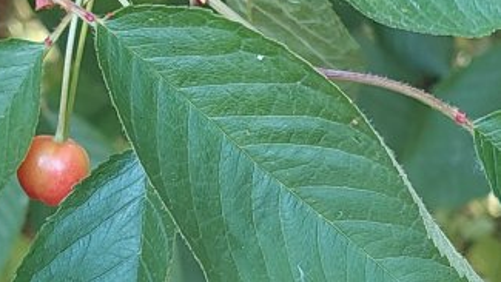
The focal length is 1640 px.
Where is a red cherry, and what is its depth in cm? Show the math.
Position in the image: (53, 168)
Endpoints: (26, 191), (79, 145)
Span in pixels = sqrt((79 - 26)^2 + (191 - 145)^2) = 70 px
Real span ≈ 1.4 cm
Distance = focal length * real span / span in pixels = 1640 * 1.4 / 70 = 32.8 cm
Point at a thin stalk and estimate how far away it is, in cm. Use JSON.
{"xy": [71, 47], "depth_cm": 31.7}
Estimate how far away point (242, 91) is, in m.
0.297
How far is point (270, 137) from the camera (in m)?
0.297
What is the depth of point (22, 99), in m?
0.305
